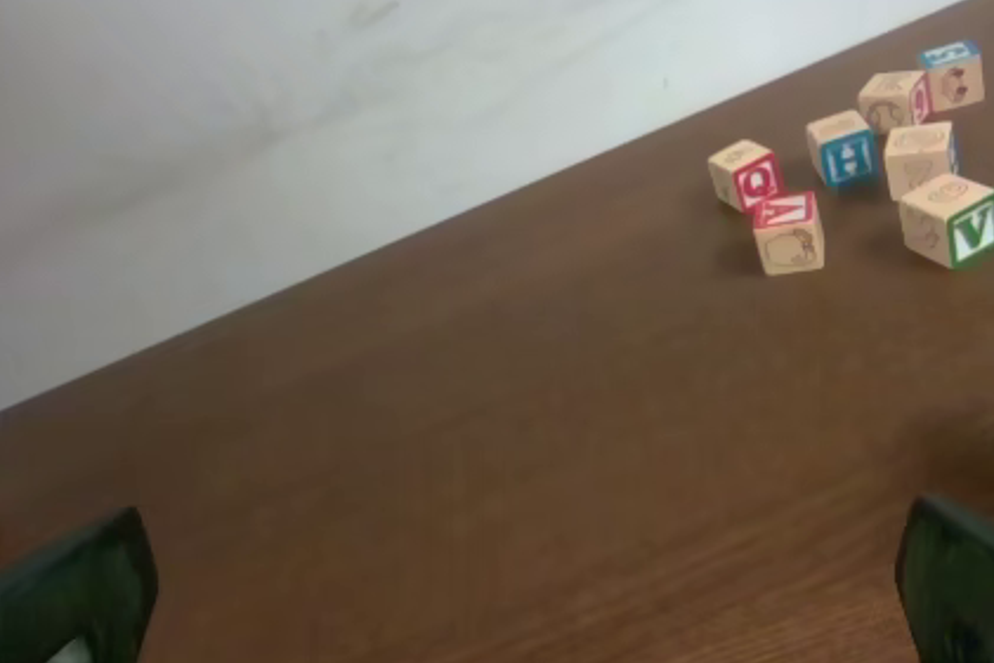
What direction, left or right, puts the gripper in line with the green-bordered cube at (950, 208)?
right
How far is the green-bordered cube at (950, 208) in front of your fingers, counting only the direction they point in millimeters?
253 millimeters
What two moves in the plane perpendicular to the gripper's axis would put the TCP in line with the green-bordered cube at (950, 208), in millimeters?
190 millimeters to the right / 54 millimeters down
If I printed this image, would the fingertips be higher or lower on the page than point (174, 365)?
lower
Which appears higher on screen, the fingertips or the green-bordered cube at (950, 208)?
the green-bordered cube at (950, 208)
